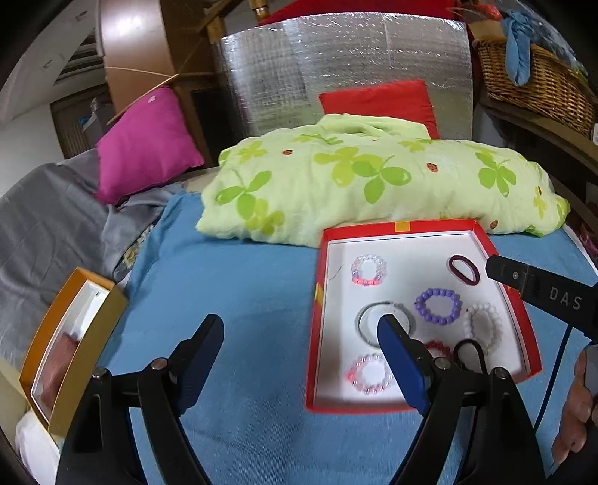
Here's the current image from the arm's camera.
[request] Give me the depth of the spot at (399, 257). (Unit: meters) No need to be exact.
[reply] Somewhere near 0.31 m.
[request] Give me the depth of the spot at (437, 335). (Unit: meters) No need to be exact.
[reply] Somewhere near 0.21 m.
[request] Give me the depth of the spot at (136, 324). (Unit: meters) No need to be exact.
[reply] Somewhere near 0.32 m.
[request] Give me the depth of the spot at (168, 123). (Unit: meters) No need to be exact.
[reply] Somewhere near 0.54 m.
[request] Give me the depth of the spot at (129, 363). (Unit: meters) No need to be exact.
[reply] Somewhere near 0.26 m.
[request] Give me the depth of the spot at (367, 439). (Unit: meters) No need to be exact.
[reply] Somewhere near 0.16 m.
